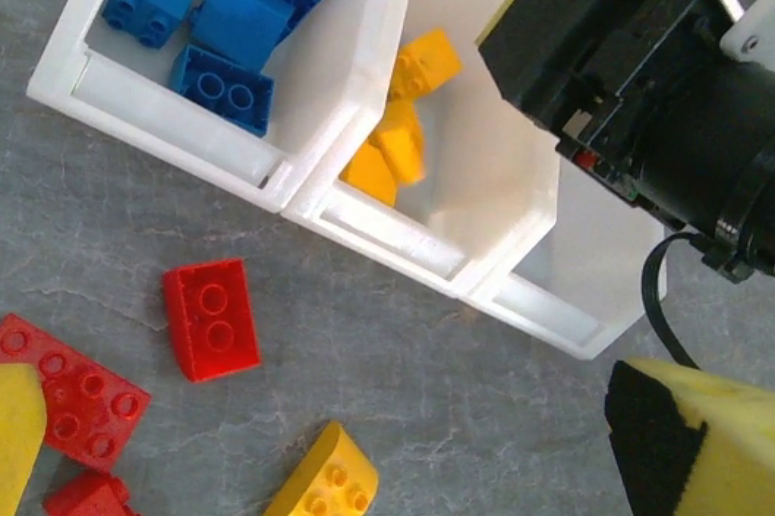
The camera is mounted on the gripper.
Which way would you flick the red lego at (211,326), left or right from the camera's view, to shrink its gap to the yellow lego at (328,491)? -> right
If a hook dragged the blue brick at (221,87) horizontally until it lined up with the picture's centre, would it move right or left? -> right
Would the yellow lego at (328,491) have to shift left in the image to move horizontally toward the red lego at (211,326)? -> yes
Ranked by vertical place in the image, with rank 1 nearest the top edge, which of the yellow lego at (328,491) or the red lego at (211,326) has the lower-numbered rank? -> the red lego
